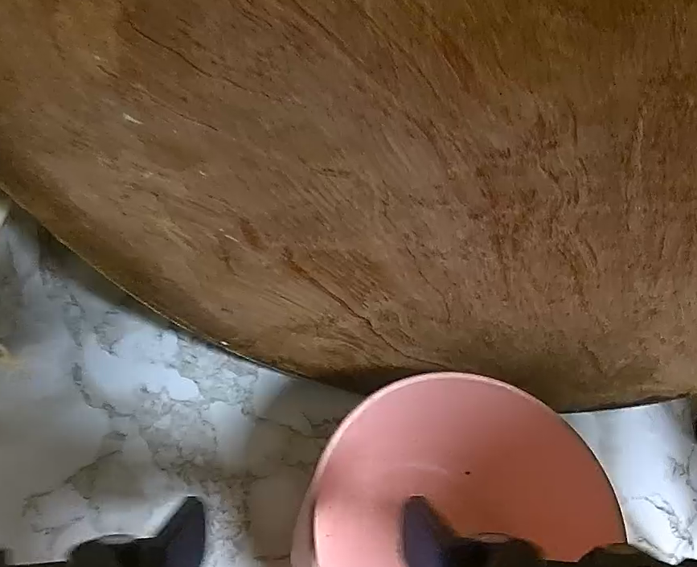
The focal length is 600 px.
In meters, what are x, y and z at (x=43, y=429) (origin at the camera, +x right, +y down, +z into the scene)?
(-0.117, 0.053, 0.205)

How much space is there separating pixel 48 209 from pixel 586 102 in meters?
0.15

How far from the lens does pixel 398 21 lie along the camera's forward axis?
0.387 feet

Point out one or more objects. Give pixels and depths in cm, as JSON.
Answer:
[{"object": "large round wooden board", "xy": [432, 96], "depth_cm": 13.4}, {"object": "pink bowl", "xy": [473, 474], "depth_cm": 22.8}]

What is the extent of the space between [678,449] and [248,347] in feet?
0.78

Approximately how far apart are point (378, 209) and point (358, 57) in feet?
0.16

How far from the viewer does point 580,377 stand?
0.24m

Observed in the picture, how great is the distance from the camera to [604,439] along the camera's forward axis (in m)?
0.28

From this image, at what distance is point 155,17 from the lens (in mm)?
114

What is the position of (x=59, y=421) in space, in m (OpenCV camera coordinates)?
(-0.111, 0.051, 0.209)

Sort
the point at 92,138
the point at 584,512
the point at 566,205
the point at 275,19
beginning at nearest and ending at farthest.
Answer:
1. the point at 275,19
2. the point at 92,138
3. the point at 566,205
4. the point at 584,512

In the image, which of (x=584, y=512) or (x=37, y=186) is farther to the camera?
(x=584, y=512)

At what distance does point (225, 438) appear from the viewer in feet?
0.74

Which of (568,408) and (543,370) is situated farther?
(568,408)

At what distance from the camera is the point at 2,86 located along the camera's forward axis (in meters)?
0.12

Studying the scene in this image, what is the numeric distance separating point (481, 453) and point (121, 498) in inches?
5.38

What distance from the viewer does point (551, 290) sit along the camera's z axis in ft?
0.62

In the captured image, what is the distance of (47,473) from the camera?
194mm
